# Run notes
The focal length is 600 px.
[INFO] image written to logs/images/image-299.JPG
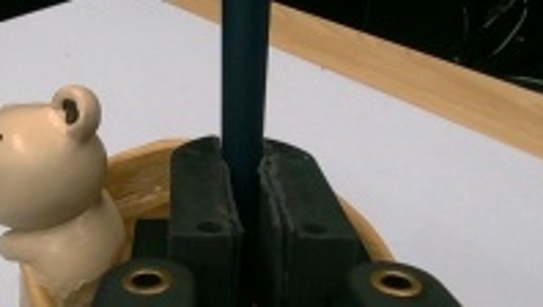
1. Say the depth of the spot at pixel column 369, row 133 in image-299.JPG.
Approx. 29.9 centimetres.
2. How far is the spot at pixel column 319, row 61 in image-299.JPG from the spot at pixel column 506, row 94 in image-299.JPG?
Approx. 11.3 centimetres.
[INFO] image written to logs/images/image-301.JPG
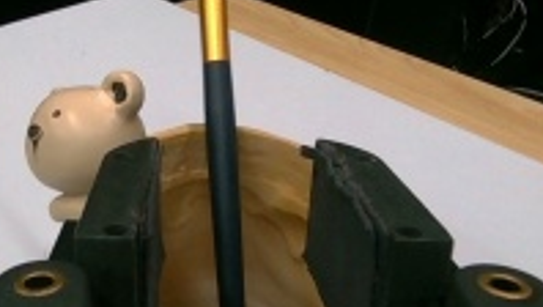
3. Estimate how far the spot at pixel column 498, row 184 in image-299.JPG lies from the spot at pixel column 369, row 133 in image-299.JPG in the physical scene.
Approx. 6.2 centimetres.
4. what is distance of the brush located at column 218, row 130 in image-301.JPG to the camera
Approx. 10.8 centimetres.
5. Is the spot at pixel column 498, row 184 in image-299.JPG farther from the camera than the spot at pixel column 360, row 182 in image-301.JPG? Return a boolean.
True
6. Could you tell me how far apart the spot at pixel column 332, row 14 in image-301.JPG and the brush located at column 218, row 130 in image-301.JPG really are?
Approx. 139.0 centimetres.
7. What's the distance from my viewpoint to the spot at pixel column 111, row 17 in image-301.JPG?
Approx. 43.4 centimetres.
